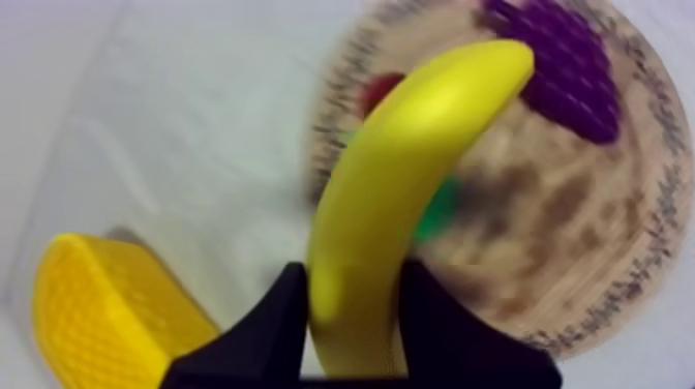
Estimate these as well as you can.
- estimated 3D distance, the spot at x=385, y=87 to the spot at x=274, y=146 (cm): 12.8
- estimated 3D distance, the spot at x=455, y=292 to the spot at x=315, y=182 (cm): 15.5
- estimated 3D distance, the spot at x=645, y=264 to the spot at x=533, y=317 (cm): 11.1
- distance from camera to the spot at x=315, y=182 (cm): 35.3
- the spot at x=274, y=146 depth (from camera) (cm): 37.1
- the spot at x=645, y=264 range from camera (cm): 26.5
